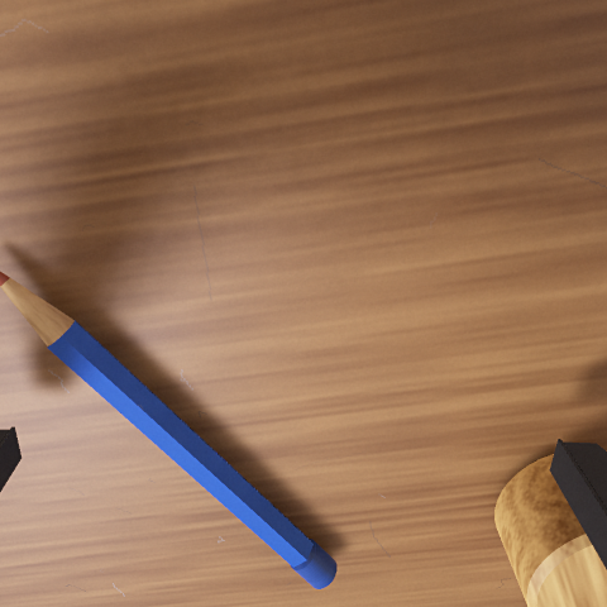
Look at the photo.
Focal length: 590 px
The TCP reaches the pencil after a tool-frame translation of 0.022 m left, 0.000 m up and 0.004 m forward.
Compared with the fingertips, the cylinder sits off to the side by 0.048 m right.
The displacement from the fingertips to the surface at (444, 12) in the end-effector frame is 0.023 m right, 0.071 m up and 0.010 m forward.
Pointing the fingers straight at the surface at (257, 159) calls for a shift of 0.005 m left and 0.049 m up.
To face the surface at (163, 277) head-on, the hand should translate 0.021 m left and 0.029 m up.
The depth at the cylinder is 0.103 m.
